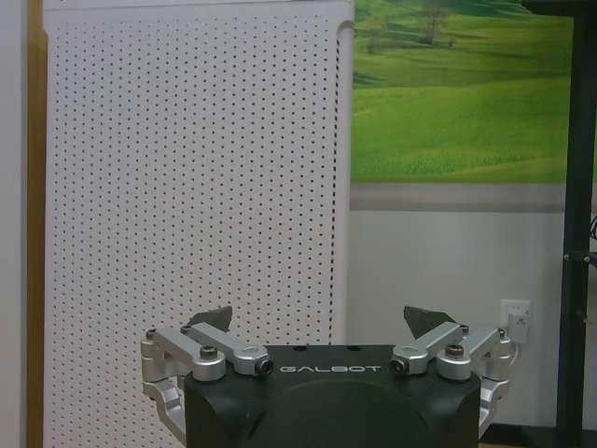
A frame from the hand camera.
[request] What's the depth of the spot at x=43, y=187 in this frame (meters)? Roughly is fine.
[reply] Roughly 0.73 meters.
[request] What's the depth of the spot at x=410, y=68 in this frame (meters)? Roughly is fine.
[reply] Roughly 1.08 meters.
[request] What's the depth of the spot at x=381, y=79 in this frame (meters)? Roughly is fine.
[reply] Roughly 1.09 meters.
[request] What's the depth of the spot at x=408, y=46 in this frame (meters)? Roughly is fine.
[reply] Roughly 1.08 meters.
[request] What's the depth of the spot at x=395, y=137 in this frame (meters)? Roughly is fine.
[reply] Roughly 1.09 meters.
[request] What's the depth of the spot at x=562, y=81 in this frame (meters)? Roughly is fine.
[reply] Roughly 1.03 meters.
